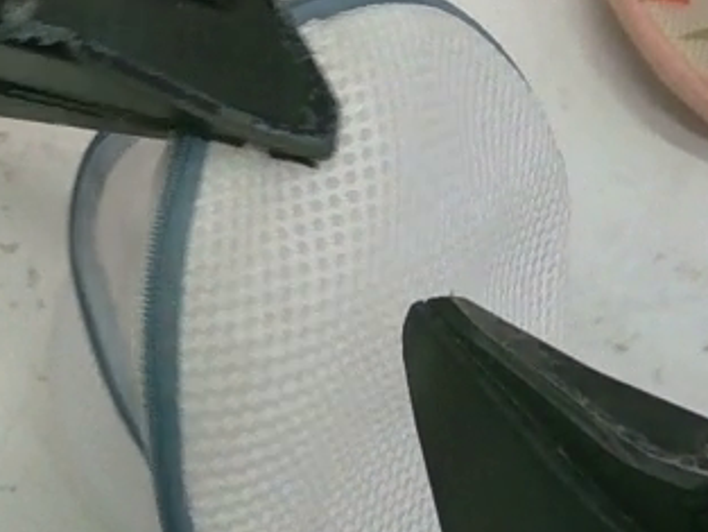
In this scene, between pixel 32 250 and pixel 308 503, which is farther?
pixel 32 250

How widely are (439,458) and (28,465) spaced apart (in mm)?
283

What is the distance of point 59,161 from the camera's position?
0.43m

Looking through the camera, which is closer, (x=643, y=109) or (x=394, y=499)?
(x=394, y=499)

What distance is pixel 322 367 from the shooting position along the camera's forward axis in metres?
0.21

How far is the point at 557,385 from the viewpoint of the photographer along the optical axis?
109mm

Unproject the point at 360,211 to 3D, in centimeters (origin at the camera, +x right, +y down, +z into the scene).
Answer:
(0.1, -1.1, 20.9)

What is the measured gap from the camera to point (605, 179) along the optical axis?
19.70 inches

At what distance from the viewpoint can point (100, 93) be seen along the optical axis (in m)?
0.16

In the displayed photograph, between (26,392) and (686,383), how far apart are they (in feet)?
0.94

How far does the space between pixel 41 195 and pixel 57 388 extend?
0.09m

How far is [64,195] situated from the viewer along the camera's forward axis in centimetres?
42.8

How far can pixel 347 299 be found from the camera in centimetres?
20.9

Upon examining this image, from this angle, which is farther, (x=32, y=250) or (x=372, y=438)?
(x=32, y=250)

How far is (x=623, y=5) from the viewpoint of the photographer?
495 millimetres

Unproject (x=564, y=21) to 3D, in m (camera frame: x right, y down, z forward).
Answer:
(0.107, -0.128, 0.534)

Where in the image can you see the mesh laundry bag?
(340,327)

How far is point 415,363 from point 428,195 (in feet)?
0.26
